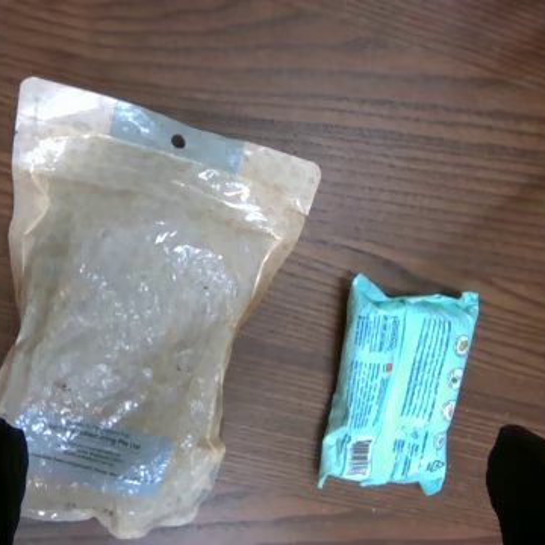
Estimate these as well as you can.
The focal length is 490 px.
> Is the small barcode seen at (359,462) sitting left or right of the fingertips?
Easy: right.
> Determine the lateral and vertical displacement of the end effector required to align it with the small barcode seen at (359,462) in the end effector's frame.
Move the gripper 6.4 cm right and 15.4 cm down.
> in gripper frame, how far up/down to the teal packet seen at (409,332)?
The TCP, moving up or down in the end effector's frame to center on the teal packet seen at (409,332), needs to go 7.8 cm down.
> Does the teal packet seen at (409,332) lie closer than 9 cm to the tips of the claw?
no
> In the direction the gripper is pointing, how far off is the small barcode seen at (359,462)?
I'd say 14.0 cm.
